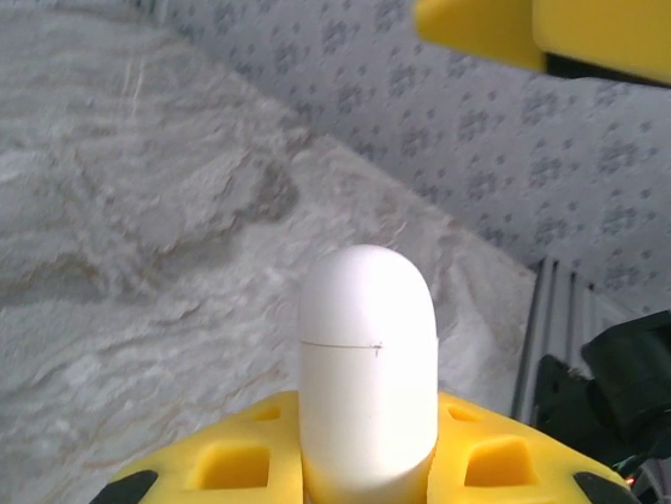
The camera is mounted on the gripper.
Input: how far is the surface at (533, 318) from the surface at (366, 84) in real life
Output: 0.391 metres.
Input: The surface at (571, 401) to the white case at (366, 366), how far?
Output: 0.413 metres.
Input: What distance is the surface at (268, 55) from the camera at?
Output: 0.717 metres.
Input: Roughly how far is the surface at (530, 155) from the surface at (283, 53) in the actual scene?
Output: 0.390 metres.
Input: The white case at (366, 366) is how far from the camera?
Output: 0.062 metres.
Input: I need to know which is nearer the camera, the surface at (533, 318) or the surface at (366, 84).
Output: The surface at (533, 318).
